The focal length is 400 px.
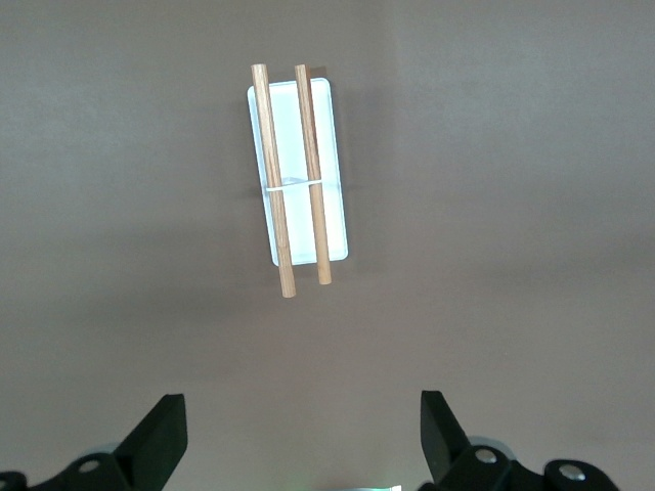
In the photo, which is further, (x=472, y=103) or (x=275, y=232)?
(x=472, y=103)

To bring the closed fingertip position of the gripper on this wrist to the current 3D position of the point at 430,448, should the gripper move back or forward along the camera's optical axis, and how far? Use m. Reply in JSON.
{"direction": "back", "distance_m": 0.029}

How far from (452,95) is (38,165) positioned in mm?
552

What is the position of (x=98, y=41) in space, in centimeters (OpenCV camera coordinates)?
(-28.8, -25.9, 48.8)

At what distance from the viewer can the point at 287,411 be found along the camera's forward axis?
61.5 cm

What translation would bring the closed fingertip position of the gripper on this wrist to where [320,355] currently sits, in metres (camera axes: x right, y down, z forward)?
(-0.004, 0.096, 0.429)

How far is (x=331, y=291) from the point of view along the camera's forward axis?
570 mm

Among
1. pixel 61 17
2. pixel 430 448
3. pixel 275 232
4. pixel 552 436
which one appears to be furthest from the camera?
pixel 552 436

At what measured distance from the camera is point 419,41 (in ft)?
1.627

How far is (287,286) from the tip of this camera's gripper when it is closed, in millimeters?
274

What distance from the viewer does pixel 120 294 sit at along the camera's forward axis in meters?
0.564

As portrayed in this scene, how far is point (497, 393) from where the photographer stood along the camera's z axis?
2.018 ft

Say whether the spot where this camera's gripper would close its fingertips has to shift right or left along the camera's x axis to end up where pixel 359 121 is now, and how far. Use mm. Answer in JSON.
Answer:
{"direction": "right", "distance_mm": 48}

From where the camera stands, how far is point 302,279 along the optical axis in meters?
0.565

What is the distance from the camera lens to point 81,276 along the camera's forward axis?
0.556m

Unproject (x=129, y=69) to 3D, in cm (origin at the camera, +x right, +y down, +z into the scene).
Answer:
(-25.4, -22.8, 49.6)

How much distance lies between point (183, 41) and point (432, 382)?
0.587 m

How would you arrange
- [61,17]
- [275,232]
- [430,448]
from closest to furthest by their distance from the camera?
[430,448]
[275,232]
[61,17]

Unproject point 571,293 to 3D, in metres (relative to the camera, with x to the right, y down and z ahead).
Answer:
(0.354, 0.063, 0.578)

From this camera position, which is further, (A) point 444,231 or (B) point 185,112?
(A) point 444,231

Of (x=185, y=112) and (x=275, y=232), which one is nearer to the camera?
(x=275, y=232)

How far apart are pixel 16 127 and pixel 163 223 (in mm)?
217

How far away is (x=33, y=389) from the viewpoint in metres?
0.594

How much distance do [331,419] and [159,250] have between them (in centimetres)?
36.5

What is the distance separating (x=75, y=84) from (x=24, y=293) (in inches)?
11.82

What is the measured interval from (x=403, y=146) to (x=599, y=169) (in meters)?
0.272

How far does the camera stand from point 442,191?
540 mm
